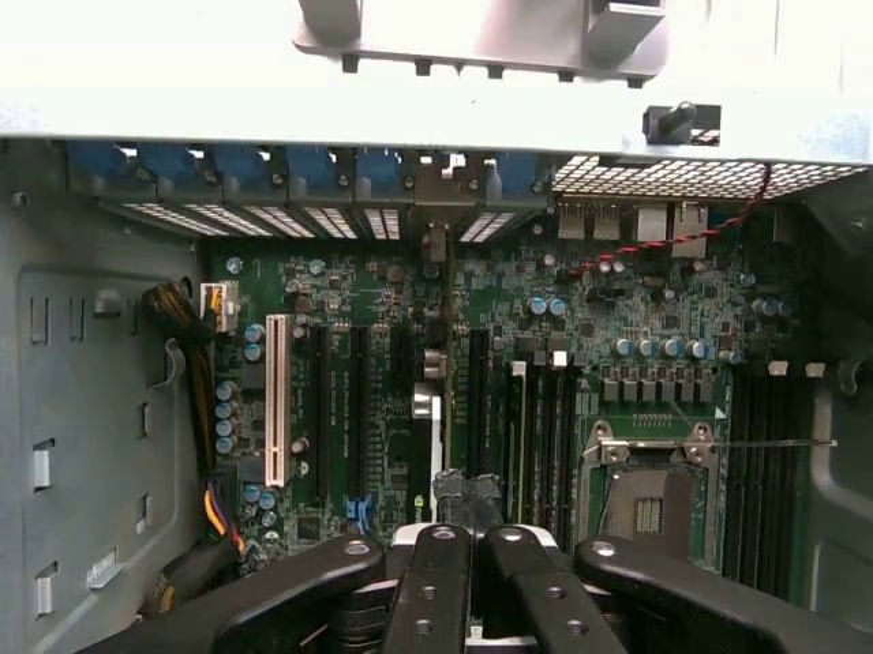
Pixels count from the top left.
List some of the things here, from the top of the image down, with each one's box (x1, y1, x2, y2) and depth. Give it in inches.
- green motherboard: [210, 204, 812, 574], 11.3 in
- black cable bundle: [142, 282, 216, 478], 8.1 in

